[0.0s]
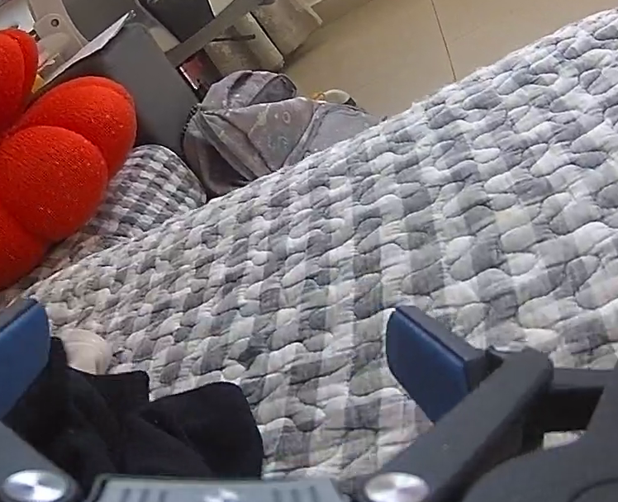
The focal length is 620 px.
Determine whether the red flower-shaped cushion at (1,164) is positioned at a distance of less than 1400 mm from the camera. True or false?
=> true
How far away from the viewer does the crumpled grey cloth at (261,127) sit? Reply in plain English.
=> 870 mm, roughly.
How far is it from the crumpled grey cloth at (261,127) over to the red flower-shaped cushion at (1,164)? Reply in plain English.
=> The distance is about 383 mm.
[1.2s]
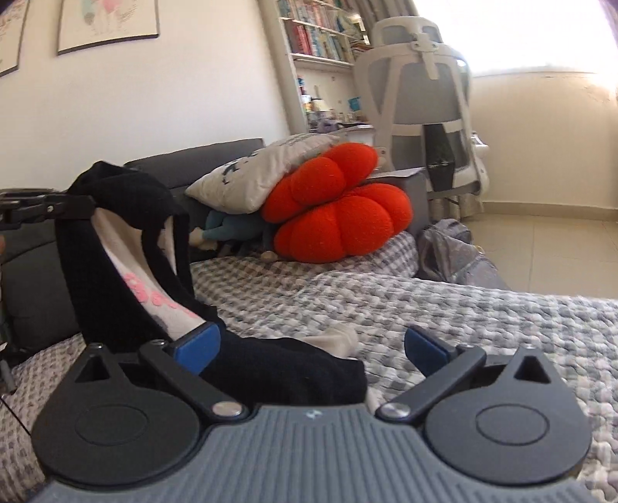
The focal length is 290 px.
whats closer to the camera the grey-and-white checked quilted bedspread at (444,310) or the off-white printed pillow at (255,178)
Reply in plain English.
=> The grey-and-white checked quilted bedspread is in front.
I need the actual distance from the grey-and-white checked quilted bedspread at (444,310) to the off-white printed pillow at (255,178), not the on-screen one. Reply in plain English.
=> Straight line: 538 mm.
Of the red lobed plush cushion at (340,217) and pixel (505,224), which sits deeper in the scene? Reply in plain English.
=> Pixel (505,224) is further away.
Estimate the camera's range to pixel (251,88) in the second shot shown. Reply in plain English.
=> 1297 mm.
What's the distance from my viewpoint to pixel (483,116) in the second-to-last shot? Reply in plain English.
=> 359 mm from the camera.
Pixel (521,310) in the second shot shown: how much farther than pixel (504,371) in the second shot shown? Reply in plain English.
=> Just about 240 mm.
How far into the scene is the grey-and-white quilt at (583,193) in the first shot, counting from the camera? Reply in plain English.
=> Looks like 262 mm.
